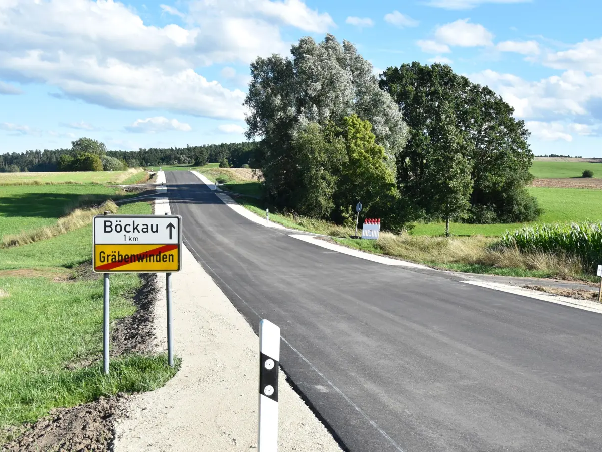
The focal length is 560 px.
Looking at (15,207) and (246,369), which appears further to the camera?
(15,207)

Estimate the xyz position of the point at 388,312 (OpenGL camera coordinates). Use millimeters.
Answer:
(1757, -1733, -11115)

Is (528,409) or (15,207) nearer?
(528,409)

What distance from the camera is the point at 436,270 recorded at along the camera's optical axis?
18334 millimetres

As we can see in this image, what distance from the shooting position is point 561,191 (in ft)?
246

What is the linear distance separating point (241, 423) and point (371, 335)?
160 inches

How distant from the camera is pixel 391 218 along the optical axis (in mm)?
47088

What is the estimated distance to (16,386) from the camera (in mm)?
6870

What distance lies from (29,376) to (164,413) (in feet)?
8.71

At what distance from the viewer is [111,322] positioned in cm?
1085

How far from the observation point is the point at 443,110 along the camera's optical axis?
5376 cm

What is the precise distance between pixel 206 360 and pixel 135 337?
217 cm

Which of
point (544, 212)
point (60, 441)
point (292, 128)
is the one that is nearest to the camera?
point (60, 441)

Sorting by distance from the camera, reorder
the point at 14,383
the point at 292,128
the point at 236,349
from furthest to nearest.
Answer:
the point at 292,128 > the point at 236,349 > the point at 14,383

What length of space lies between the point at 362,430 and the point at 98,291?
1169 centimetres

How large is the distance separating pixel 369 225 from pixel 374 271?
14.2 metres

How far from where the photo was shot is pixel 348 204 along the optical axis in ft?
155

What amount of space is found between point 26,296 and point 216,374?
1075 cm

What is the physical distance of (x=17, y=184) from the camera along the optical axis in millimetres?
73232

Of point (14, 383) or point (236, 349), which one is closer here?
point (14, 383)

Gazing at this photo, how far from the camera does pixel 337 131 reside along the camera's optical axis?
150ft

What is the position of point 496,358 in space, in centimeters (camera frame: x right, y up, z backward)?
(273, -185, -768)

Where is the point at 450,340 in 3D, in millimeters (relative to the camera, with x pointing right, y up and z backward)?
(2373, -1815, -8738)
